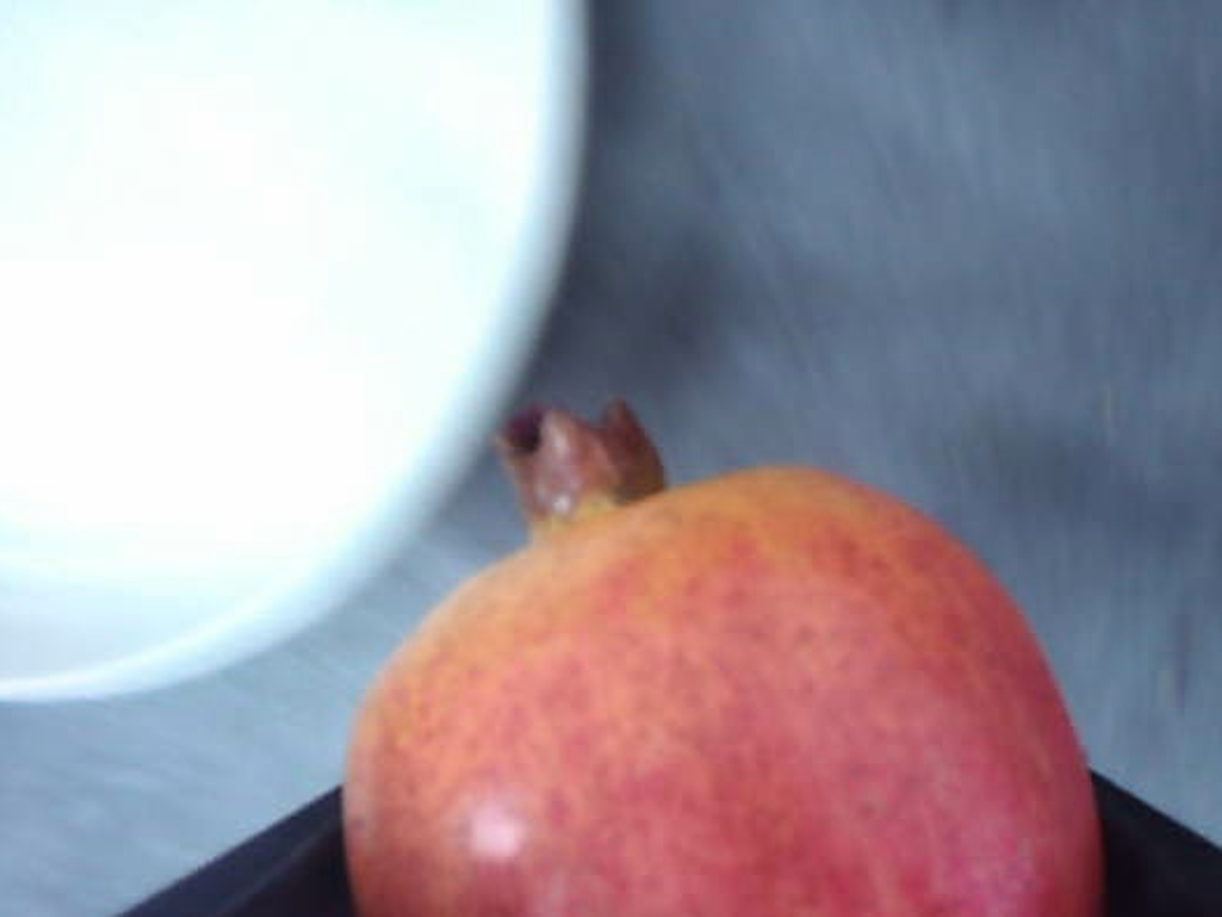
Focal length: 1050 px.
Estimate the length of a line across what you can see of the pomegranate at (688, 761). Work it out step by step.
Actual span ≈ 6.7 cm
Edges: (350, 761), (1083, 761)
Span in pixels = 1083 − 350 = 733 px
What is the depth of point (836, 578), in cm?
9.0
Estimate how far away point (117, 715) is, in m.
0.197
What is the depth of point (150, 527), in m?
0.185
